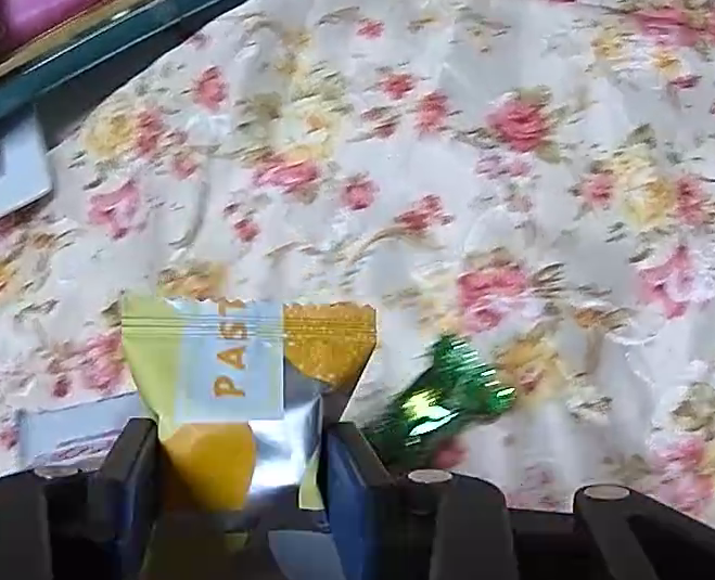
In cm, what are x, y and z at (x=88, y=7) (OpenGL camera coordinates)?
(-11.8, 12.7, -33.2)

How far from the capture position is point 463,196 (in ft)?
1.014

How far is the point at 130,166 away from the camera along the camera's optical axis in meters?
0.335

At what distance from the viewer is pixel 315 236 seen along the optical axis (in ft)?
1.021

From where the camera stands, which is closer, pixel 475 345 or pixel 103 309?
pixel 475 345

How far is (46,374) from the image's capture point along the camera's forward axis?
0.315m

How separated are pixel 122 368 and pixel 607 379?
0.598 feet

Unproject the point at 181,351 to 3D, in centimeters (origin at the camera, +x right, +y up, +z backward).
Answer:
(-3.1, -1.1, -13.9)

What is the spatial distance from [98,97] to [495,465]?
24.1cm

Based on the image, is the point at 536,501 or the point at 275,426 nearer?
the point at 275,426

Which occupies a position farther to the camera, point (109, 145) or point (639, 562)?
point (109, 145)

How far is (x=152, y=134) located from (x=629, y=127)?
19.8 cm

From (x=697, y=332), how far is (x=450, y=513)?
214mm

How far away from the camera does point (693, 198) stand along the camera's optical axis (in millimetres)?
292

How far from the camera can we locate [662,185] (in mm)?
294

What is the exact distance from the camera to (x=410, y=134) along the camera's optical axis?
0.318 metres

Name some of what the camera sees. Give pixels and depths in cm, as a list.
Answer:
- green foil candy (444, 389): 27.8 cm
- yellow pastry packet (243, 400): 13.4 cm
- heaped snack tray (53, 42): 32.6 cm

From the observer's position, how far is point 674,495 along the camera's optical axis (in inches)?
10.03
